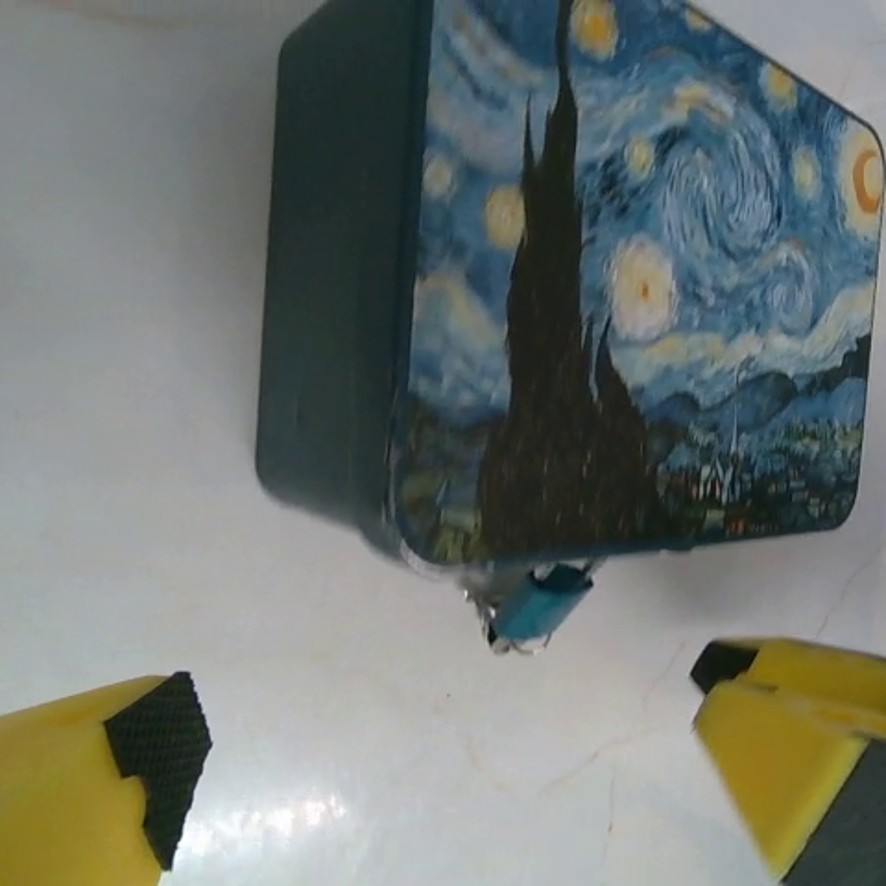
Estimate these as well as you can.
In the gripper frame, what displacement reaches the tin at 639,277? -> 20 mm to the right, 32 mm up, 103 mm forward
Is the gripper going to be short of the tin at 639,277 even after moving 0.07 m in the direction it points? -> yes
